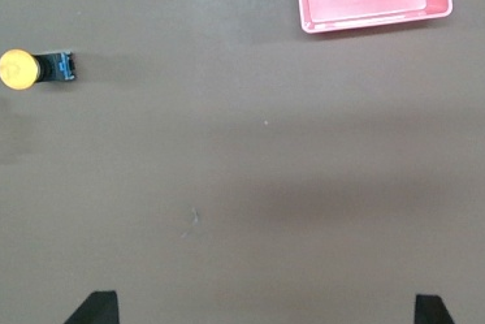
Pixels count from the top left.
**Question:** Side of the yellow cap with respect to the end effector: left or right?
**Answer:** Left

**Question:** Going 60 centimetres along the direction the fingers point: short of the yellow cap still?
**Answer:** No

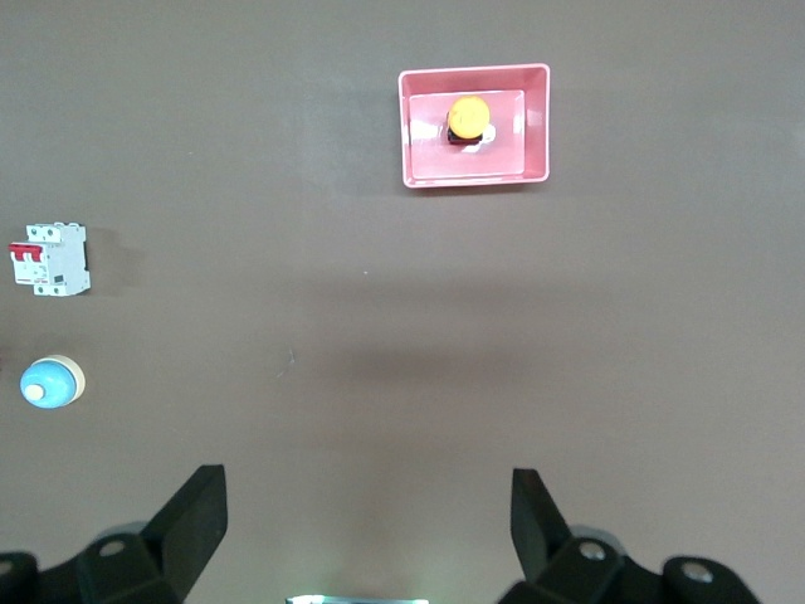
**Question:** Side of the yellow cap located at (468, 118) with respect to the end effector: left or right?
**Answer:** Right

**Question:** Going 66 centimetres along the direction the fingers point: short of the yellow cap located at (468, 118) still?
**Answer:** No

